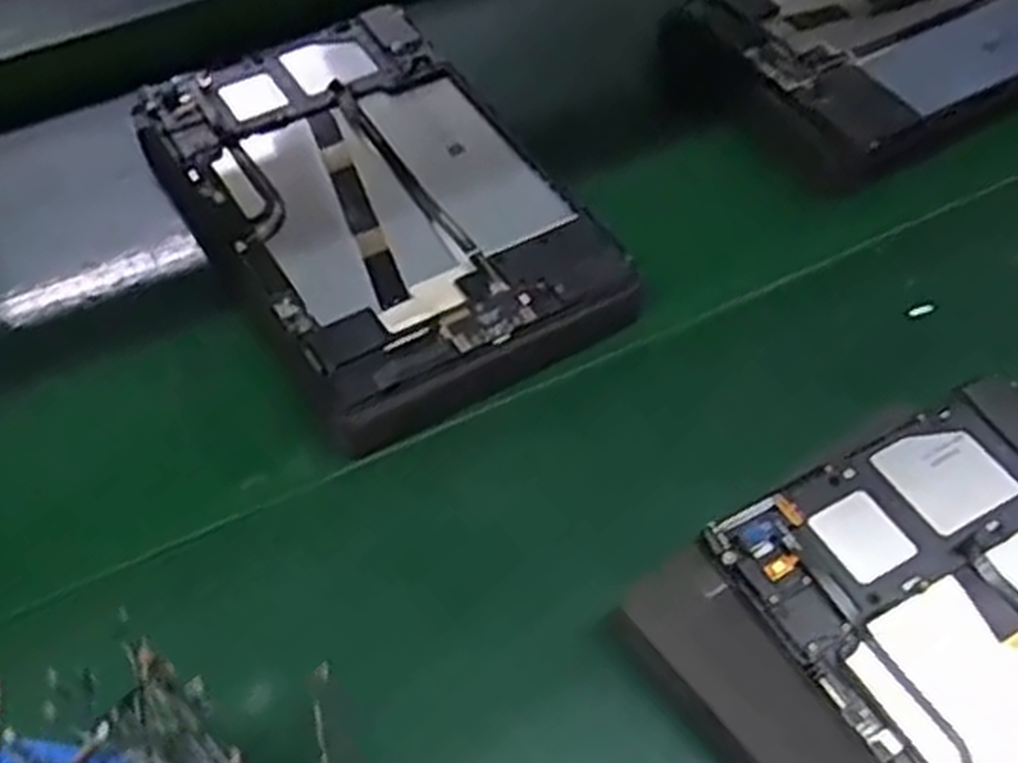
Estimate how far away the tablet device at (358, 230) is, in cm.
51.2
